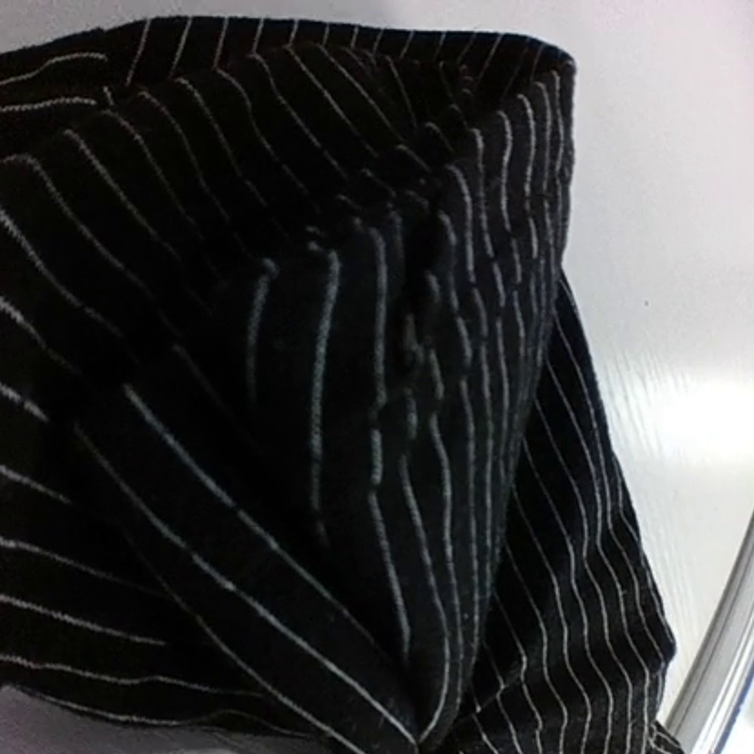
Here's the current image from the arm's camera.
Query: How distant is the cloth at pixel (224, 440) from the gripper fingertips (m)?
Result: ~0.064 meters
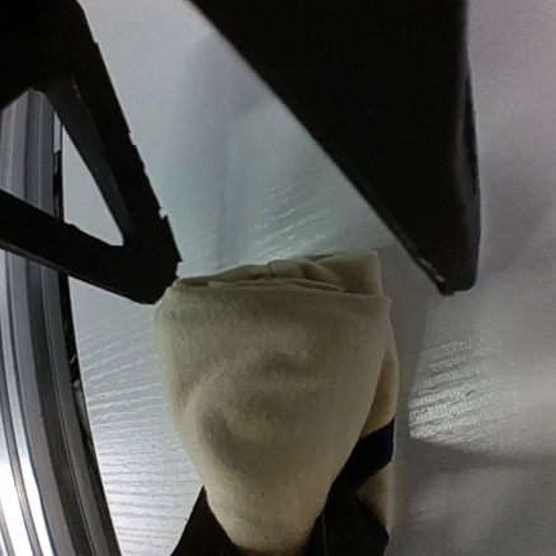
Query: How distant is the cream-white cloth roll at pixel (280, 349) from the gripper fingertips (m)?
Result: ~0.043 meters
